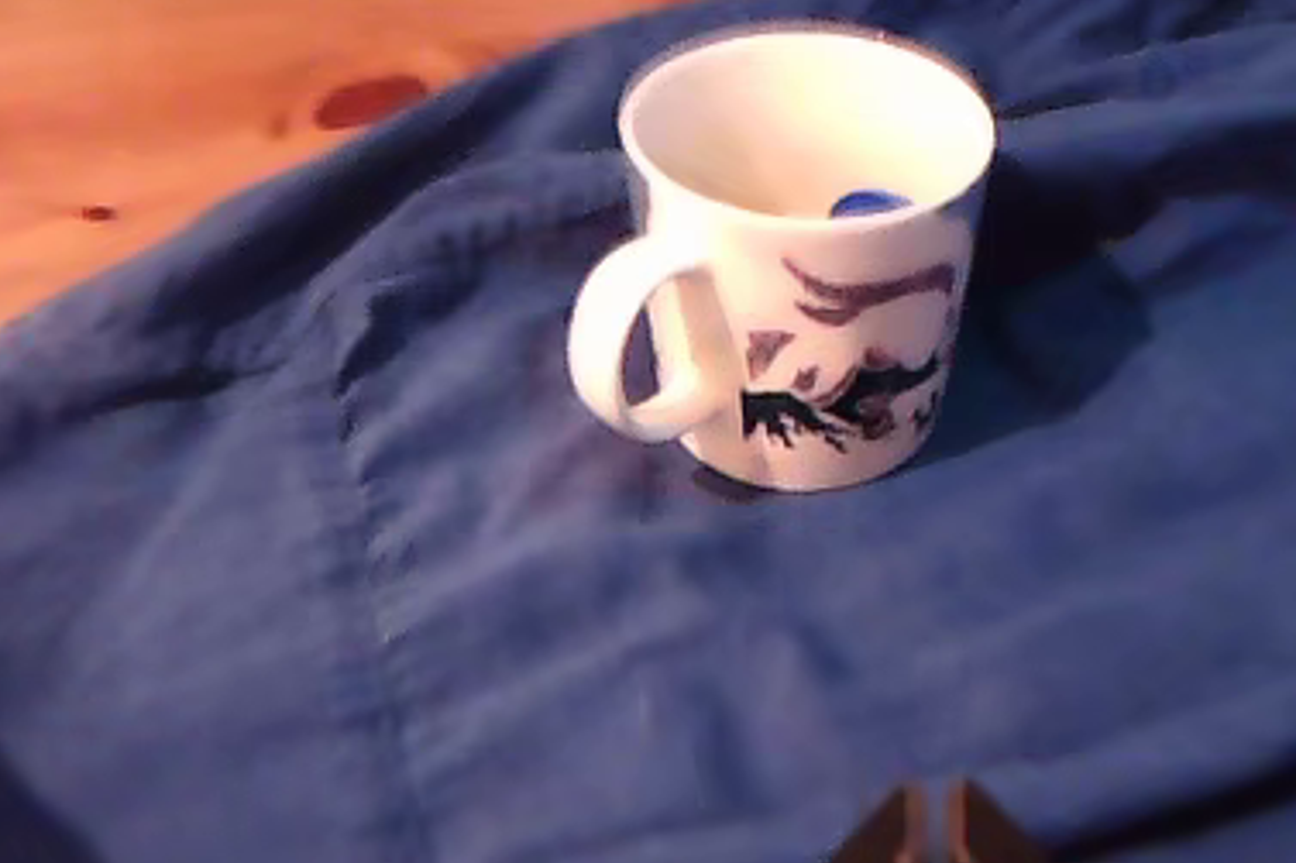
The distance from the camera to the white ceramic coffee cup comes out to 320 mm.
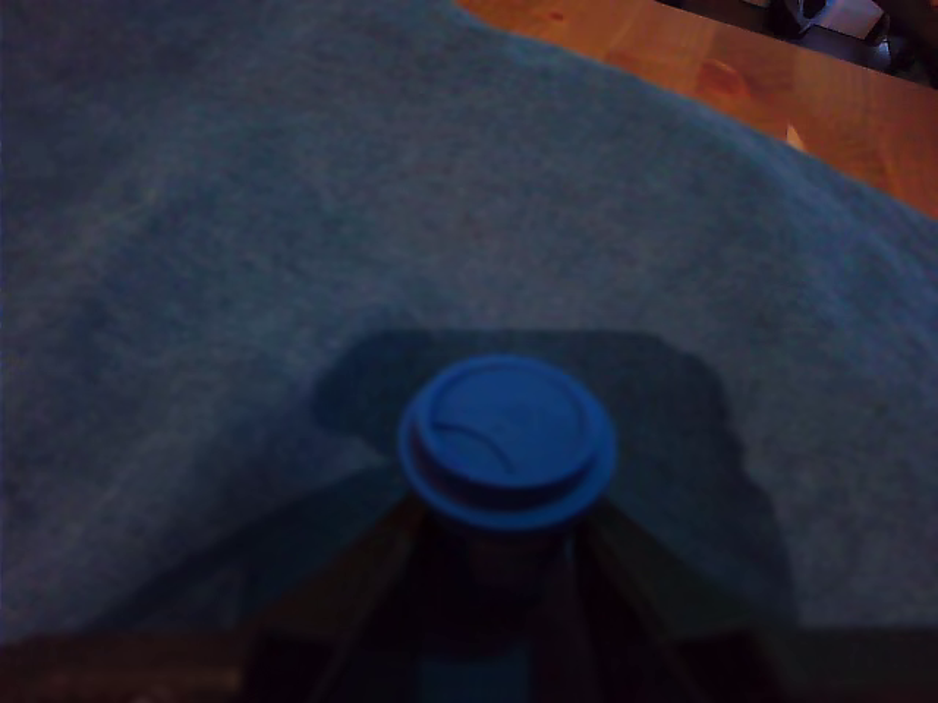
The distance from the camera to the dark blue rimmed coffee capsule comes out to 99 mm.
